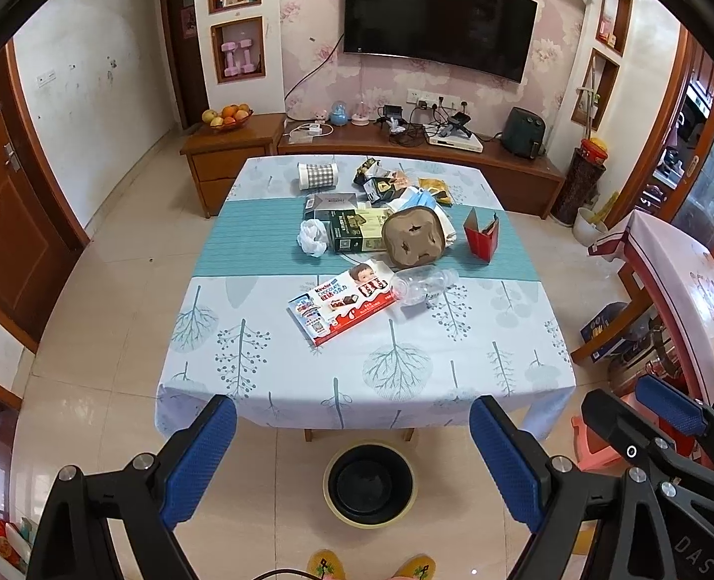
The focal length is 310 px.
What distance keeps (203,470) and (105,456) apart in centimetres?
129.3

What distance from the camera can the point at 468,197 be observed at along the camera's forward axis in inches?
27.36

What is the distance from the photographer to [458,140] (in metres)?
1.532

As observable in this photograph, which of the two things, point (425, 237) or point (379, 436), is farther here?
point (379, 436)

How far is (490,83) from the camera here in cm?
146.6

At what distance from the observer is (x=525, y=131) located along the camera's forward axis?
1.488 m

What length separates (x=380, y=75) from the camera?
147.7 centimetres

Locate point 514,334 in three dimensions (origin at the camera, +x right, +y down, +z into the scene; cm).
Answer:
(25.9, 6.9, 45.2)

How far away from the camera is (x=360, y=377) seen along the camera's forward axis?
1.305 feet

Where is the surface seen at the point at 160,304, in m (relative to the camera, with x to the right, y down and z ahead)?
(-0.920, 0.050, 1.228)

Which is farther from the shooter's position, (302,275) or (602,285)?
(602,285)

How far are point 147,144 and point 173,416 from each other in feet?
9.520

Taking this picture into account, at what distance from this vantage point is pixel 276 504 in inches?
30.37

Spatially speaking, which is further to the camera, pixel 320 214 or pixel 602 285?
pixel 602 285

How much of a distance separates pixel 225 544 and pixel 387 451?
633mm

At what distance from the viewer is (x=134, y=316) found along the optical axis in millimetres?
1174

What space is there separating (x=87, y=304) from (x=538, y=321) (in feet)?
6.365

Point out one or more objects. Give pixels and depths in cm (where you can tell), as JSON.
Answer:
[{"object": "TV cabinet", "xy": [417, 152], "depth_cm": 148.8}, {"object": "clear plastic bottle", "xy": [423, 282]}, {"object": "brown cardboard cup carrier", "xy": [415, 237], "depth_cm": 46.7}, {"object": "red carton", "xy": [483, 235], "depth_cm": 49.7}, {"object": "clothed table", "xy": [401, 376], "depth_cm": 40.1}, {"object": "crumpled white tissue", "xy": [312, 236], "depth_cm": 49.8}]
